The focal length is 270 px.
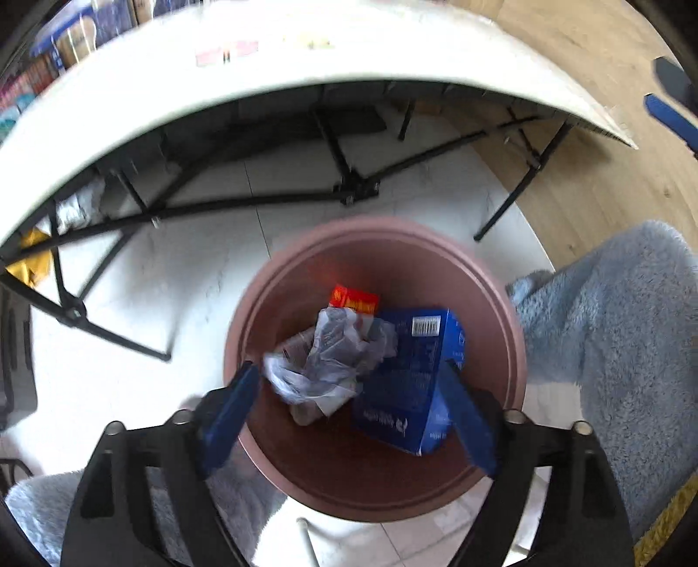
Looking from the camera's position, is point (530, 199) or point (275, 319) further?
point (530, 199)

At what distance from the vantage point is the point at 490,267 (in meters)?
0.637

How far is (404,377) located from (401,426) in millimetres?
54

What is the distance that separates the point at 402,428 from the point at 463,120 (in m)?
1.018

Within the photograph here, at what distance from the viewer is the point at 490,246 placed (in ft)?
2.170

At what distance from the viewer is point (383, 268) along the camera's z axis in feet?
0.982

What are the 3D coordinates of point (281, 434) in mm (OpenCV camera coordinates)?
(-62, 136, 221)

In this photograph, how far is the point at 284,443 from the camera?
0.211m

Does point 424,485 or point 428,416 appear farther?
point 428,416

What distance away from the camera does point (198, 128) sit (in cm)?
7.1

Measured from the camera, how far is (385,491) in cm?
18.0

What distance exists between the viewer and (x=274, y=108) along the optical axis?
7.8cm

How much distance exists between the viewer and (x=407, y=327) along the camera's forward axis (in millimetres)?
301

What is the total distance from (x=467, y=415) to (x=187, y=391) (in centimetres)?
55.5

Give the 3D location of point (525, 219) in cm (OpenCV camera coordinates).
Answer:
(58.5, -23.3, 72.3)

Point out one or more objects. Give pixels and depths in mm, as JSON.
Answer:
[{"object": "small red box", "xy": [355, 300], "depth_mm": 320}, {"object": "pink round trash bin", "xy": [501, 305], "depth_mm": 225}, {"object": "crumpled grey plastic wrapper", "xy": [331, 357], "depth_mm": 325}, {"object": "blue carton", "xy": [414, 375], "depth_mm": 267}]

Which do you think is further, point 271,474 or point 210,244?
point 210,244

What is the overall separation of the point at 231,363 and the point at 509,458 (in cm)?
17.9
